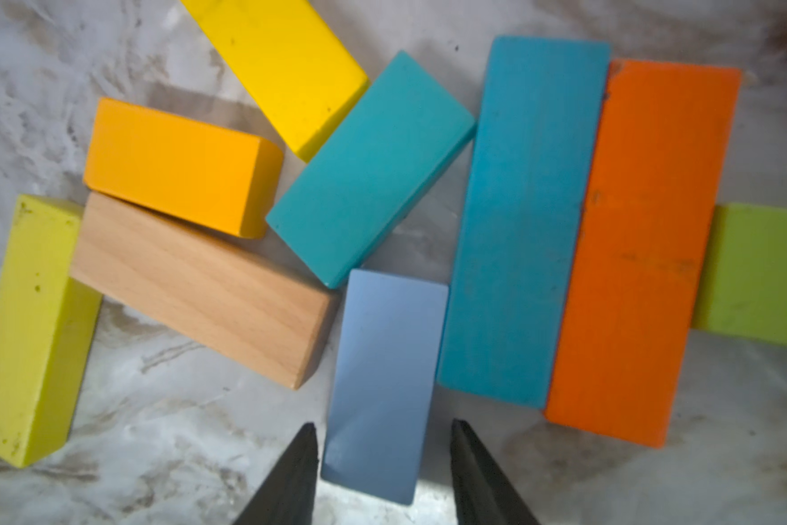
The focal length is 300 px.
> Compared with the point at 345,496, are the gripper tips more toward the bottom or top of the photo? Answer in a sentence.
The gripper tips are nearer the top of the photo than the point at 345,496.
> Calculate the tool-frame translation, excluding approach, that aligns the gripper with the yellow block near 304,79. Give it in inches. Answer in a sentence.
The alignment correction needed for the yellow block near 304,79 in the gripper's own frame is 1.0 in to the left and 3.7 in up.
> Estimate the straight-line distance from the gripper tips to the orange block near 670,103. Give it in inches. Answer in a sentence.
The gap between the jaw tips and the orange block near 670,103 is about 4.5 in.
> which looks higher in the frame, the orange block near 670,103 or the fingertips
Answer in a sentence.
The orange block near 670,103 is higher in the frame.
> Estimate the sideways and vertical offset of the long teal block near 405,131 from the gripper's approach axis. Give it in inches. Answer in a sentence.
To center the long teal block near 405,131 on the tool axis, the gripper moves 0.2 in to the right and 3.2 in up.
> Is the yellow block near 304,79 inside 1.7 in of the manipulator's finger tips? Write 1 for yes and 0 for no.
0
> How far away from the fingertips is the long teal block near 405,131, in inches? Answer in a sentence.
The long teal block near 405,131 is located 3.4 in from the end effector's fingertips.
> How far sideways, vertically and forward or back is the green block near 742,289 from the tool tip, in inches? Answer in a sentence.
In gripper coordinates, the offset from the fingertips to the green block near 742,289 is 3.4 in to the right, 2.0 in up and 0.0 in forward.
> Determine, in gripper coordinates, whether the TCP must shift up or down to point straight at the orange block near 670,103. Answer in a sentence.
In the end effector's frame, the vertical direction toward the orange block near 670,103 is up.
